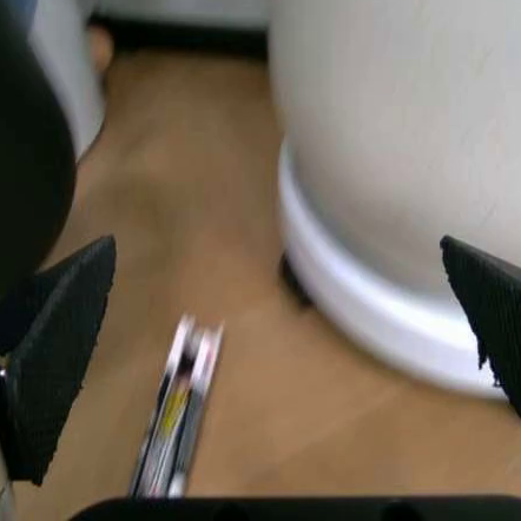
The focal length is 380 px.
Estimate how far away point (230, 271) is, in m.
0.534
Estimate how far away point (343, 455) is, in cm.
38.1
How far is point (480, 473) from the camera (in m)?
0.360
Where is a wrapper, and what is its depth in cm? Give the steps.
Location: (178, 408)
Endpoints: (156, 405), (202, 417)
Size in the image = √((202 - 156)² + (417 - 405)²) = 48 px
True size ≈ 5.2 cm
Depth = focal length · true size / size in the image = 380 · 5.2 / 48 = 41.2 cm
